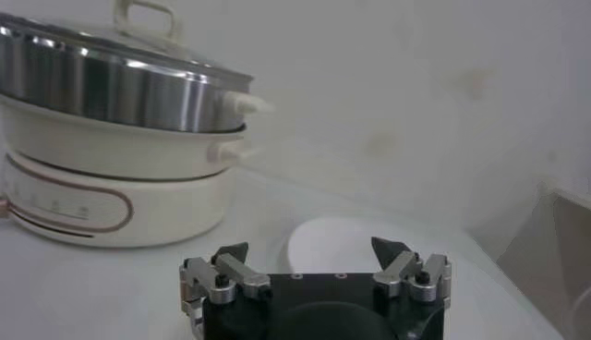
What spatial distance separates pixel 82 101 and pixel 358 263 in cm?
38.4

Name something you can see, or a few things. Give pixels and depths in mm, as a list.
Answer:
- steamer [111, 93]: 282 mm

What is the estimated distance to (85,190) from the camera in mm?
309

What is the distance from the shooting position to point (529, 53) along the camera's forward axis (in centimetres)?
61.4

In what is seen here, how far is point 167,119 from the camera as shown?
313 millimetres

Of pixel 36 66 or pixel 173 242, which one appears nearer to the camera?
pixel 36 66

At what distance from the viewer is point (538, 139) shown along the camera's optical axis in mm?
648

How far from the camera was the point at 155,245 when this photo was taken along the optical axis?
37.7 centimetres

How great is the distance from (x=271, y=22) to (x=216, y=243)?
49.8 centimetres

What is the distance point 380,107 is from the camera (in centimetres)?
67.9

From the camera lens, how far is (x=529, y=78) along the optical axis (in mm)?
624

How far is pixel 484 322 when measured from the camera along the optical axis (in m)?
0.368

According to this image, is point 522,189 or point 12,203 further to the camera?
point 522,189

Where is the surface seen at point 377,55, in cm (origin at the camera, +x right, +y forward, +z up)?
(17.1, 65.4, 25.8)

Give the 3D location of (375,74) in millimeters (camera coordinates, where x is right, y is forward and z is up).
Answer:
(170, 664, 221)

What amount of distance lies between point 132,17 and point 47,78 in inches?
20.73

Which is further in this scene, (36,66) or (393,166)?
(393,166)

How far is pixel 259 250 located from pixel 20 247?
266 millimetres
